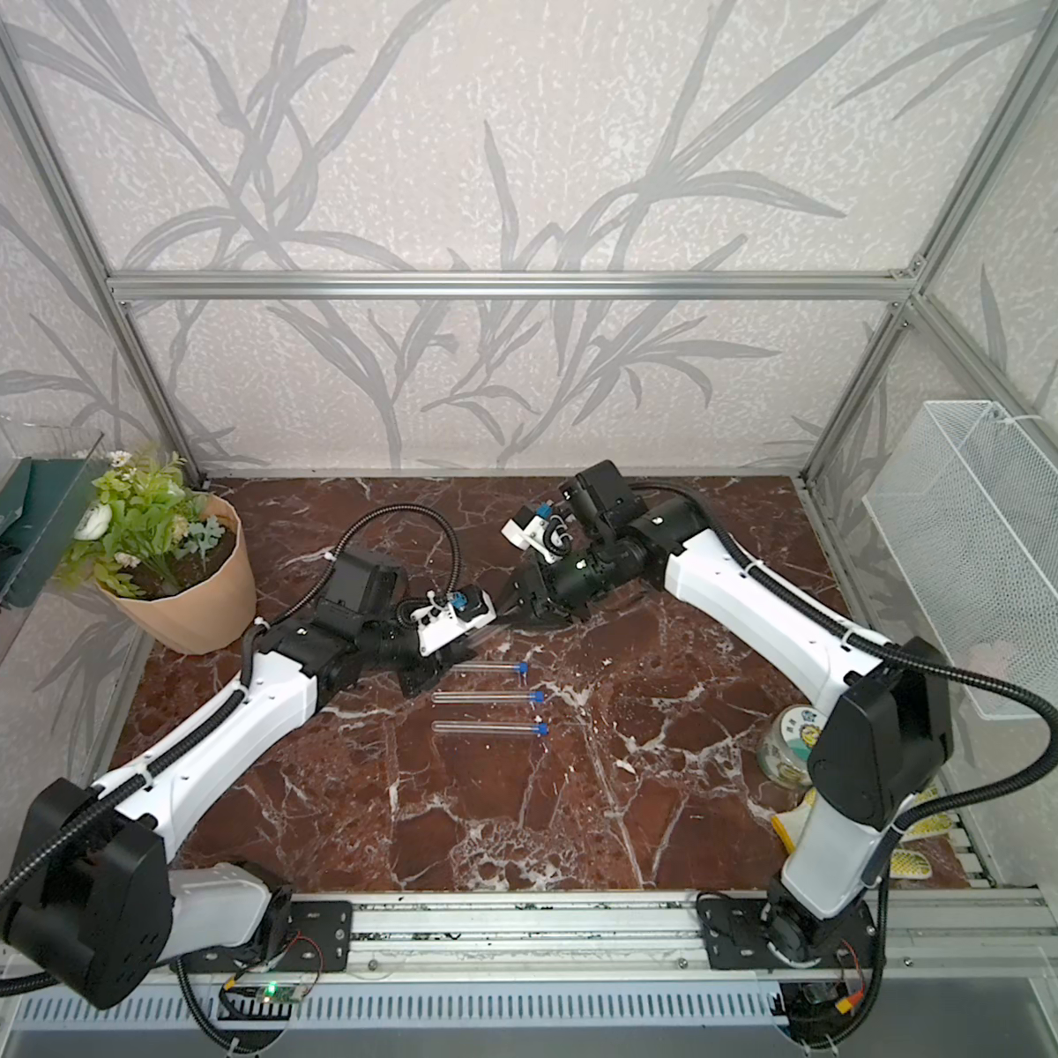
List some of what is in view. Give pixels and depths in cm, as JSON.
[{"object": "white wire mesh basket", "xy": [1053, 614], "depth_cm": 61.8}, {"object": "terracotta pot with green plant", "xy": [166, 551], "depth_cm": 87.9}]
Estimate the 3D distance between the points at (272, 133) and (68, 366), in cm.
42.6
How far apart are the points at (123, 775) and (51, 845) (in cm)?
5.9
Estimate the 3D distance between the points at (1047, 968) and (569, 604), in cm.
68.0
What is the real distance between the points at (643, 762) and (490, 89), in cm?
88.4
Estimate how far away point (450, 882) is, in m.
0.788
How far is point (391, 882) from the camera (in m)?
0.788
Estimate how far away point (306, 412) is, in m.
1.169
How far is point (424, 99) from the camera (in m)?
0.797
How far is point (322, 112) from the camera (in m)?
0.809
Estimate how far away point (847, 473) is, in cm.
117.8
